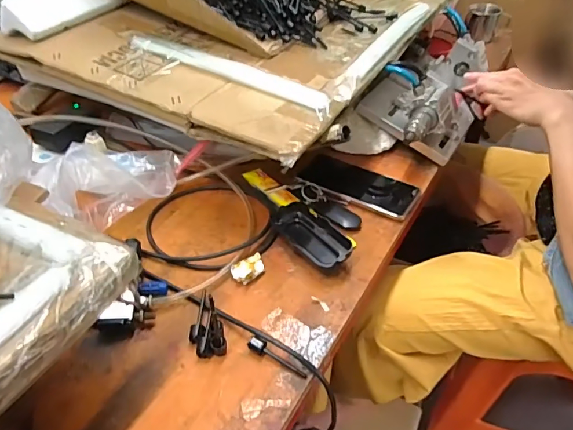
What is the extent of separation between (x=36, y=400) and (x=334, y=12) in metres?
0.692

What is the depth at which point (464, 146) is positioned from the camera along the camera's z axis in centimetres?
101.6

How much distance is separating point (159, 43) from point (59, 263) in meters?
0.425

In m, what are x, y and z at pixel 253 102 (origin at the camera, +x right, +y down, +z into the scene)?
(-0.042, -0.141, 0.551)

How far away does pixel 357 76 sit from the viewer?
0.601m

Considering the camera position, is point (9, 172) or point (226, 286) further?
point (226, 286)

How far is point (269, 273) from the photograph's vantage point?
1.666 ft

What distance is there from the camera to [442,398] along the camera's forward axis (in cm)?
100.9

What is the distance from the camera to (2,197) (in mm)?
373

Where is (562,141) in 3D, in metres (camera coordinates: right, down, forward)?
(0.352, -0.095, 0.586)

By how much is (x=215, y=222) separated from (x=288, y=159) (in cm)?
15.1

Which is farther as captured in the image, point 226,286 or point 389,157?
point 389,157

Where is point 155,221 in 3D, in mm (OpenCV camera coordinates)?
(-176, 8, 578)

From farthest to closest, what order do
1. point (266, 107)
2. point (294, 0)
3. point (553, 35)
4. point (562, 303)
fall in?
point (553, 35) > point (294, 0) > point (562, 303) > point (266, 107)

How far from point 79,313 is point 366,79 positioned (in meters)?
0.474

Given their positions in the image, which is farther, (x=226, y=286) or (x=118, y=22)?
(x=118, y=22)

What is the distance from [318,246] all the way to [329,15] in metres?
0.420

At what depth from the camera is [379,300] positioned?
1.920 ft

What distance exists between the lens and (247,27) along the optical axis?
0.655m

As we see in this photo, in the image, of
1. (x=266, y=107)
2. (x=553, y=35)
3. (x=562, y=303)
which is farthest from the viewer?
(x=553, y=35)

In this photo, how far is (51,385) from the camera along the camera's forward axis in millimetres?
398

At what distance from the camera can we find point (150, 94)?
1.836 feet

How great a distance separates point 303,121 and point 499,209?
57.0 cm
